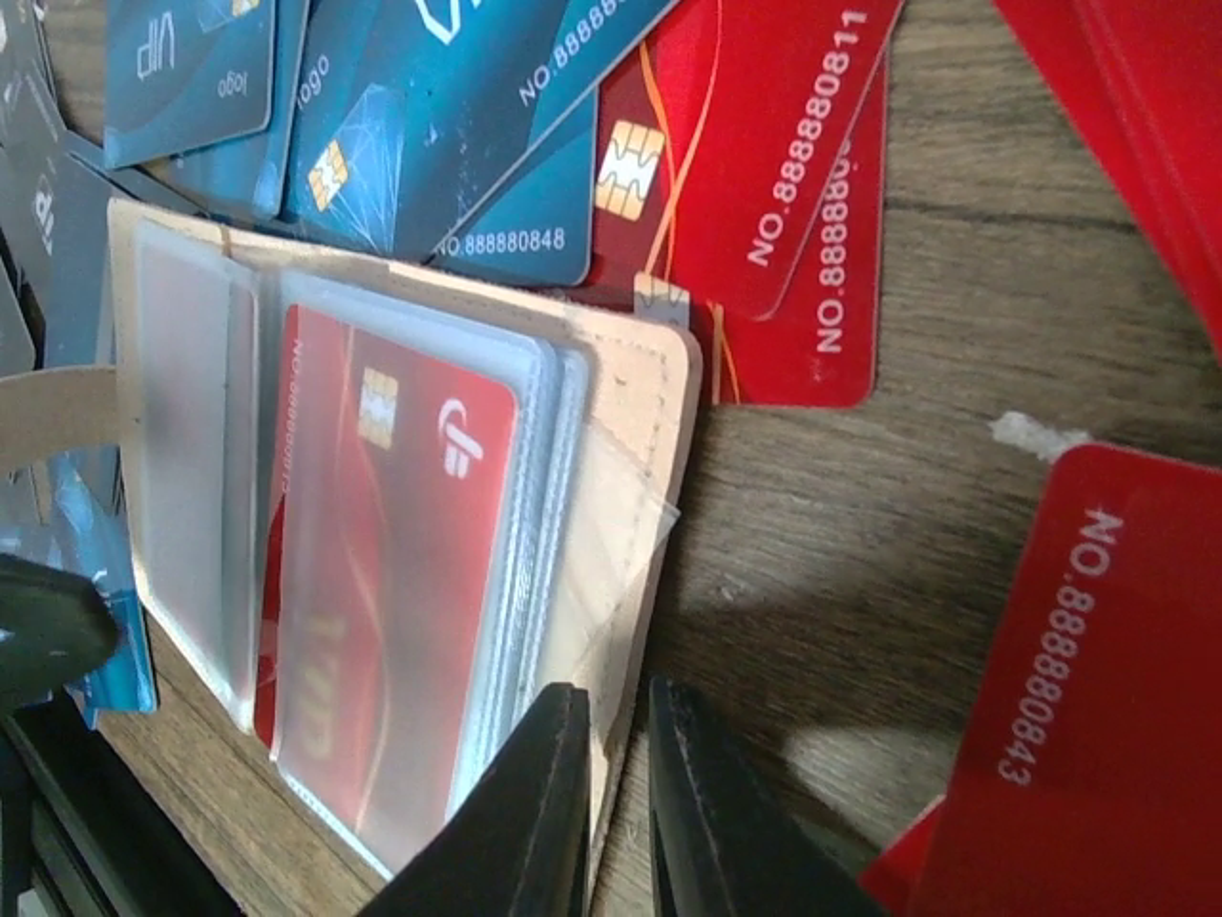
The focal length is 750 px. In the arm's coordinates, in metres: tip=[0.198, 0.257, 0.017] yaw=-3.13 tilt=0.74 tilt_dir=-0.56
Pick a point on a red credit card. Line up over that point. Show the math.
Red credit card: at (728, 115)
Going straight down, the gripper lands at: (625, 724)
Offset right in the picture ≈ 0.013 m
Offset up in the picture ≈ 0.075 m
Picture right, in the arm's axes = (cos(yaw), sin(yaw)) = (cos(-3.13), sin(-3.13)) = (-1.000, -0.012)
Picture up, in the arm's axes = (-sin(yaw), cos(yaw)) = (0.012, -1.000)
Move = offset right × picture right + offset up × picture up = 0.013 × (-1.000, -0.012) + 0.075 × (0.012, -1.000) = (-0.012, -0.075) m
New position = tip + move = (0.198, 0.257) + (-0.012, -0.075) = (0.186, 0.182) m
Distance to move = √((-0.012)² + (-0.075)²) = 0.076 m
Lined up already (within 0.02 m)? 0.076 ≥ 0.02, so no
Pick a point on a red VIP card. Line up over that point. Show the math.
Red VIP card: at (396, 438)
Going straight down, the gripper lands at: (625, 724)
Offset right in the picture ≈ -0.036 m
Offset up in the picture ≈ 0.036 m
Picture right, in the arm's axes = (cos(yaw), sin(yaw)) = (cos(-3.13), sin(-3.13)) = (-1.000, -0.012)
Picture up, in the arm's axes = (-sin(yaw), cos(yaw)) = (0.012, -1.000)
Move = offset right × picture right + offset up × picture up = -0.036 × (-1.000, -0.012) + 0.036 × (0.012, -1.000) = (0.036, -0.036) m
New position = tip + move = (0.198, 0.257) + (0.036, -0.036) = (0.234, 0.221) m
Distance to move = √(0.036² + (-0.036)²) = 0.051 m
Lined up already (within 0.02 m)? 0.051 ≥ 0.02, so no
